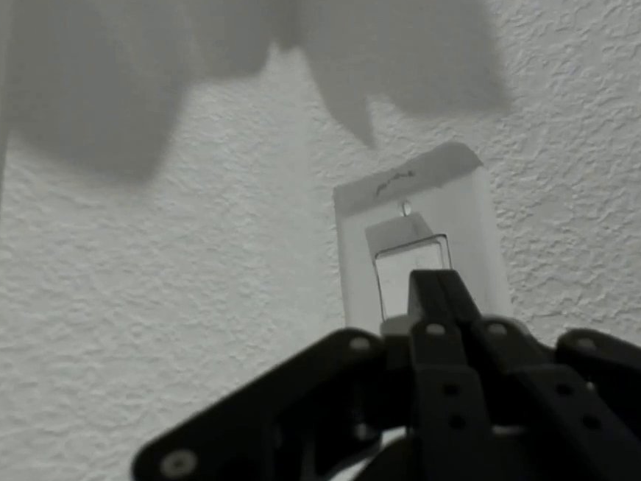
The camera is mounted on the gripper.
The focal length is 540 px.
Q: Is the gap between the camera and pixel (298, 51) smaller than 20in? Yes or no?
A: Yes
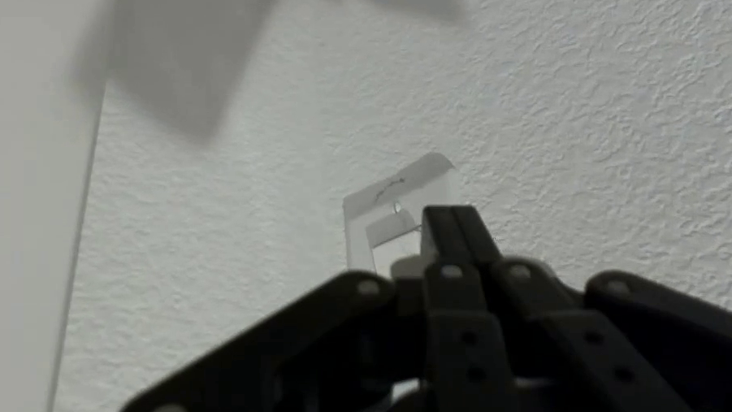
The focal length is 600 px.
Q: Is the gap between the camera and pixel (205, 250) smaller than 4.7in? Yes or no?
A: No
